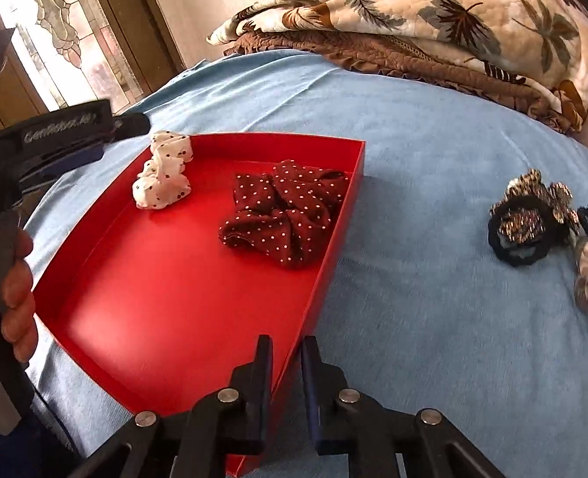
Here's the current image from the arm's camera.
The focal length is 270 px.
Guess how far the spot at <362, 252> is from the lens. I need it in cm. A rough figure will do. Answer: 18 cm
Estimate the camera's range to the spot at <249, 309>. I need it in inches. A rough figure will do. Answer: 6 in
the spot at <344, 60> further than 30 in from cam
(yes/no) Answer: No
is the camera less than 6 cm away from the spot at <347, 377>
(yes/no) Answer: No
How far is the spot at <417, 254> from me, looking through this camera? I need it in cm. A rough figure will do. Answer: 17 cm
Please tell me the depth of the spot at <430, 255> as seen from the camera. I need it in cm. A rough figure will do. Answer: 17 cm
